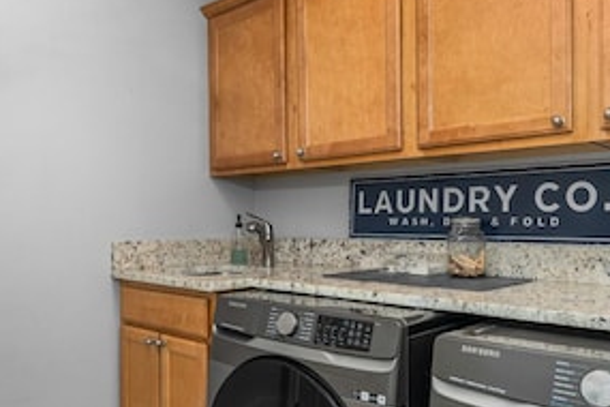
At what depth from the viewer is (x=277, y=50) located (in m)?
2.40

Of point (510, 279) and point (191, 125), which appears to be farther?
point (191, 125)

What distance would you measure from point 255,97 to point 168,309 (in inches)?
40.4

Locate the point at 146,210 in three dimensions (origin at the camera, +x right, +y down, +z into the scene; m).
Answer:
(-0.71, 0.04, 2.41)

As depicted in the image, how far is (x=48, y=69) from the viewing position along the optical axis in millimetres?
2096

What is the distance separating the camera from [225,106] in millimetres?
2618

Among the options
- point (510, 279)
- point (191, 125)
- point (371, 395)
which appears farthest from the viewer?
point (191, 125)

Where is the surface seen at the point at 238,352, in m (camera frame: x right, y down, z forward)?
(-0.21, 0.46, 1.67)

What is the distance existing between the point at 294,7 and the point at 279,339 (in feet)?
4.69

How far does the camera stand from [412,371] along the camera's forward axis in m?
1.36

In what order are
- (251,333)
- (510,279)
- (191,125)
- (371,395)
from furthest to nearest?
(191,125)
(510,279)
(251,333)
(371,395)

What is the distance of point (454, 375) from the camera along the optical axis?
1222 millimetres

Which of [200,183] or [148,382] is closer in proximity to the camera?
[148,382]

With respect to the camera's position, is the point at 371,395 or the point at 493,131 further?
the point at 493,131

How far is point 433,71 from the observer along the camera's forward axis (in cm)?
195

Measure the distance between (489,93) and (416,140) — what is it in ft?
0.97

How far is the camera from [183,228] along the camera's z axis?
2554 millimetres

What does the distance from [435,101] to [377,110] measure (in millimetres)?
231

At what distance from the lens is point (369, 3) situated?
2.11 m

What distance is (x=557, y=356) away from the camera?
1113 mm

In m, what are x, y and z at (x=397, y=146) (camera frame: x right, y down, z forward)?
(0.33, -0.20, 2.05)

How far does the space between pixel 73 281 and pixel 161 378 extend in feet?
1.71

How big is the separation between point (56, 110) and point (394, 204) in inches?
56.4
